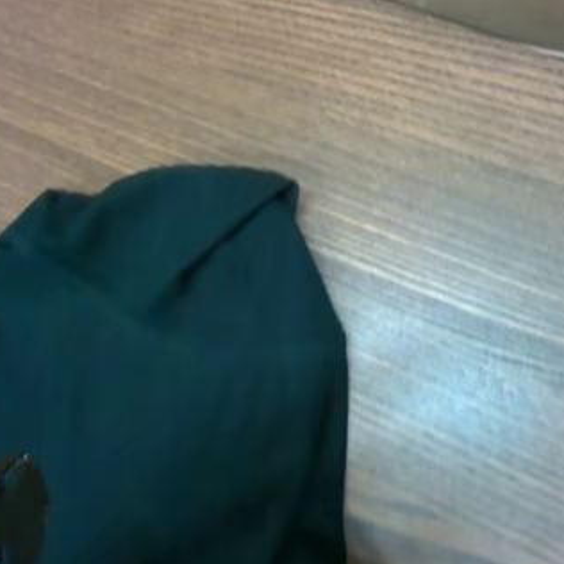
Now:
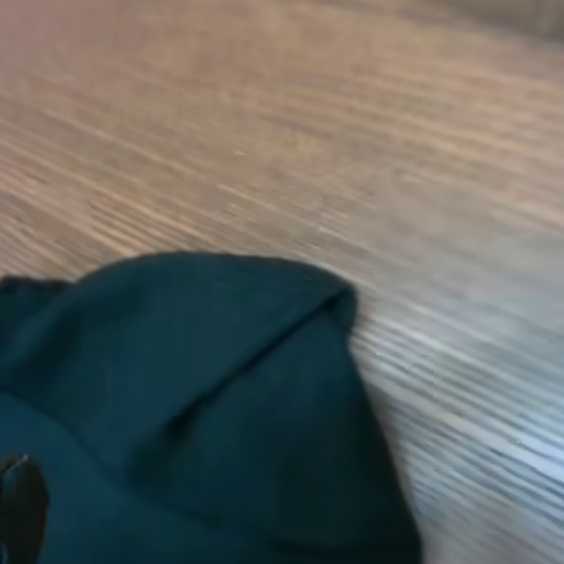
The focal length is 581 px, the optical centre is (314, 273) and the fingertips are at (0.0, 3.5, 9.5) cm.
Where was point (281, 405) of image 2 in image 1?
[253, 260]
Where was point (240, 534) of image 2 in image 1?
[228, 350]
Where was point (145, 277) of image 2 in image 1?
[154, 182]
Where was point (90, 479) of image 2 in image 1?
[124, 321]
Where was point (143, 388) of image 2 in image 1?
[159, 256]
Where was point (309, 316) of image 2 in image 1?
[267, 202]
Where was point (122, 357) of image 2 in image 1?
[143, 237]
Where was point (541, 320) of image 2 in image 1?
[419, 202]
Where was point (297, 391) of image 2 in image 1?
[263, 251]
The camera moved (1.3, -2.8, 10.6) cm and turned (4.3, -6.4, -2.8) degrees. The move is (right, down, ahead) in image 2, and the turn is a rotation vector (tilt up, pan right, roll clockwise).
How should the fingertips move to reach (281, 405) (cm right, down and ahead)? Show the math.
Match in image 1: (253, 260)
Lens distortion: small
With the camera's turn undone = (253, 260) rotated by (-4.3, 6.4, 2.8) degrees = (318, 302)
Parallax in y = 302 - 405 = -103 px
Pixels from centre = 302 - 273 = 29 px
Depth = (focal length · move down - pixels from centre · move ahead) / parallax = (581 · (-2.8) - 29 · 10.6) / (-103) = (-1626.8 - 307.4) / (-103) = -1934.2 / (-103) = 18.8 cm
Right of the camera = (x - centre x) · depth / focal length = (281 - 314) · 18.8 / 581 = -1.1 cm
Down from the camera = (y - centre y) · depth / focal length = (405 - 273) · 18.8 / 581 = 4.3 cm
From the fingertips = (right, down, depth) - fingertips = (-1.1, 4.3, 18.8) - (0.0, 3.5, 9.5) = (-1.1, 0.8, 9.3) cm
Is that point where the fingertips would close? no
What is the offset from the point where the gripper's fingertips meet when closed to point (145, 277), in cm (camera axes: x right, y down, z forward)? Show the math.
Match in image 1: (154, 182)
Lens distortion: small
With the camera's turn undone = (154, 182) rotated by (-4.3, 6.4, 2.8) degrees = (227, 222)
Parallax in x = 227 - 145 = 82 px
Pixels from centre = 227 - 314 = -87 px
Depth = (focal length · move right - pixels from centre · move ahead) / parallax = (581 · 1.3 - (-87) · 10.6) / 82 = (755.3 - (-922.2)) / 82 = 1677.5 / 82 = 20.5 cm
Right of the camera = (x - centre x) · depth / focal length = (145 - 314) · 20.5 / 581 = -6.0 cm
Down from the camera = (y - centre y) · depth / focal length = (277 - 273) · 20.5 / 581 = 0.1 cm
From the fingertips = (right, down, depth) - fingertips = (-6.0, 0.1, 20.5) - (0.0, 3.5, 9.5) = (-6.0, -3.4, 11.0) cm
Is that point where the fingertips would close? no
